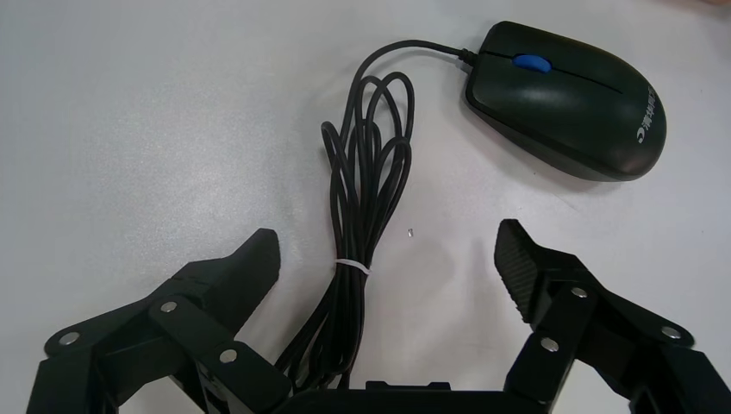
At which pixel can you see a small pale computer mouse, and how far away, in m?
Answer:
not found
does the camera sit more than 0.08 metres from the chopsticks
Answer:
not in view
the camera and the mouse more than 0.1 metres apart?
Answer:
yes
